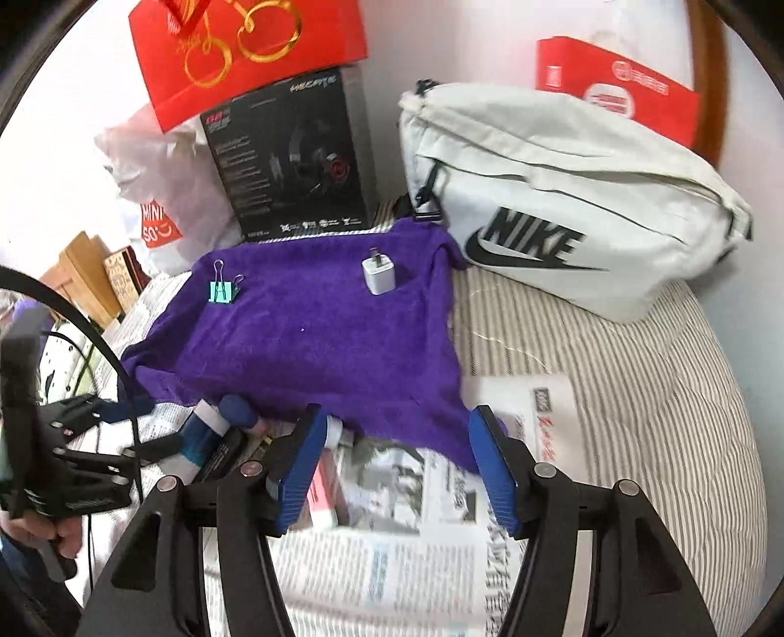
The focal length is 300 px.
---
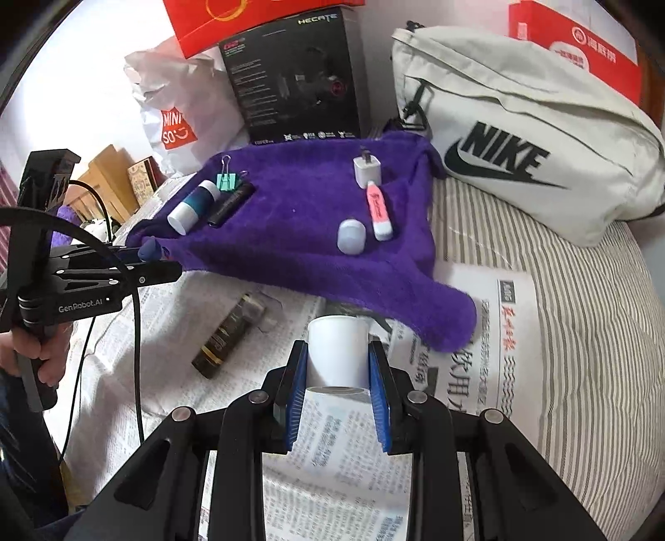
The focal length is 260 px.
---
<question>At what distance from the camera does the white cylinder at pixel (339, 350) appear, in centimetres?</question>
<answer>The camera depth at the white cylinder at pixel (339, 350) is 10.1 centimeters.</answer>
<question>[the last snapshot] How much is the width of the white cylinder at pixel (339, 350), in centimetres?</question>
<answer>The white cylinder at pixel (339, 350) has a width of 2.6 centimeters.</answer>
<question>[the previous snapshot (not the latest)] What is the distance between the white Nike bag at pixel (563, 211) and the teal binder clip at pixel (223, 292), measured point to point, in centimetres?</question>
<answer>The distance of the white Nike bag at pixel (563, 211) from the teal binder clip at pixel (223, 292) is about 37.8 centimeters.</answer>
